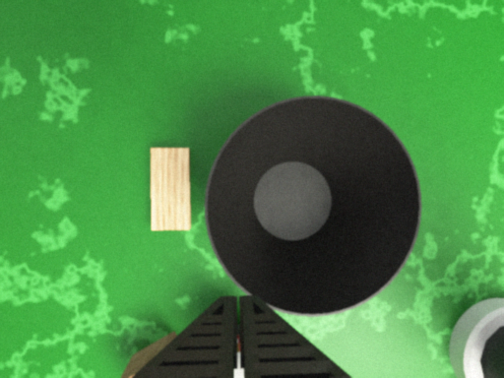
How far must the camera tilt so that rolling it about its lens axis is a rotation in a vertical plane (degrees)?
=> 85
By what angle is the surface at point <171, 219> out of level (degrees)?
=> 0
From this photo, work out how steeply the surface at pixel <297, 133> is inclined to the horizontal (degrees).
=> 62
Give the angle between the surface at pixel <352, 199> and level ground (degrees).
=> 61
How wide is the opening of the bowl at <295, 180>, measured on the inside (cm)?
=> 13.3
